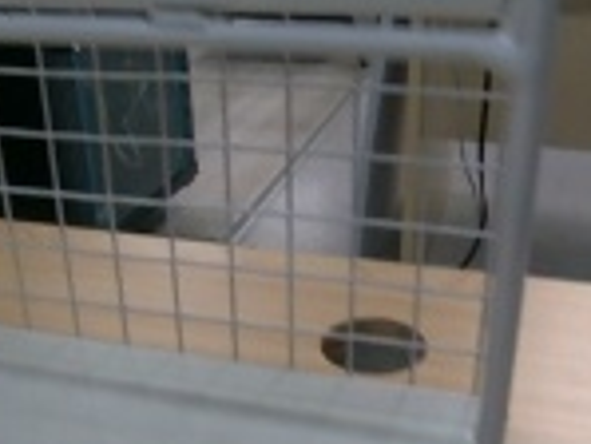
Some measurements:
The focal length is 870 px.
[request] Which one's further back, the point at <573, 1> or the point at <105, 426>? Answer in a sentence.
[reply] Of the point at <573, 1> and the point at <105, 426>, the more remote from the camera is the point at <573, 1>.
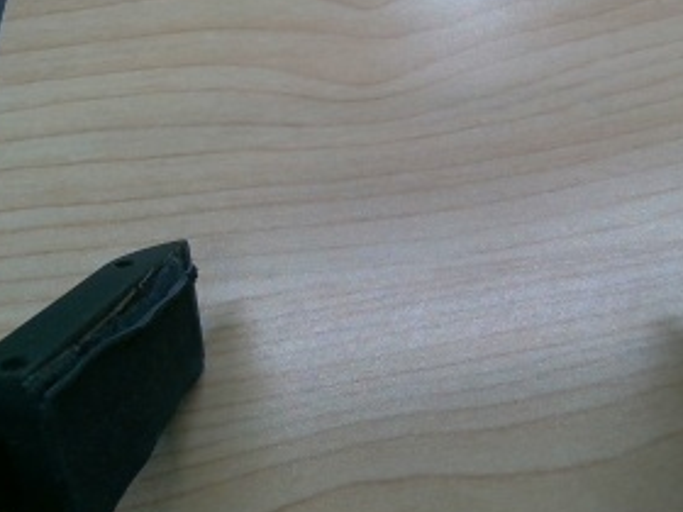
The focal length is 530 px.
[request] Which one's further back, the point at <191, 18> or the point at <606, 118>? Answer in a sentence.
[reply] Of the point at <191, 18> and the point at <606, 118>, the more remote from the camera is the point at <191, 18>.
